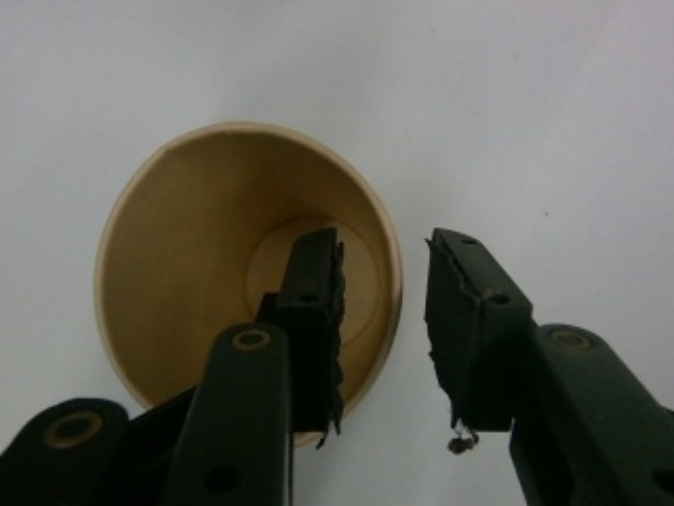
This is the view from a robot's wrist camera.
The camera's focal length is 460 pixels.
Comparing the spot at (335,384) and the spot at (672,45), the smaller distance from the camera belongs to the spot at (335,384).
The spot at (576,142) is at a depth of 17.3 centimetres.
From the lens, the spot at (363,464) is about 17.9 centimetres away.
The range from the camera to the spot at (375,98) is 18.5 centimetres.
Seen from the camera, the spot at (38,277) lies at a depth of 20.4 centimetres.
